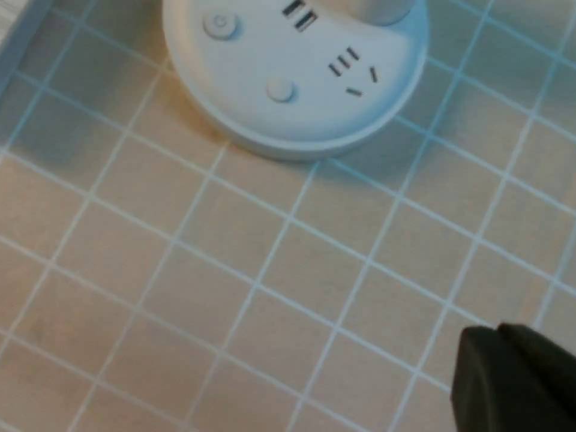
- Report the depth value at pixel (115, 292). Measure in cm.
- Roughly 27.4cm
- Estimate the camera's range to pixel (240, 111). Measure in cm.
- Roughly 26.2cm
- What's the z-distance of pixel (553, 316) from the camera in cm?
- Roughly 29.9cm
- How far does the camera sit from pixel (293, 203) in cm?
- Roughly 28.9cm
- Is the gap between the camera and pixel (542, 246) smaller than 60cm?
- Yes
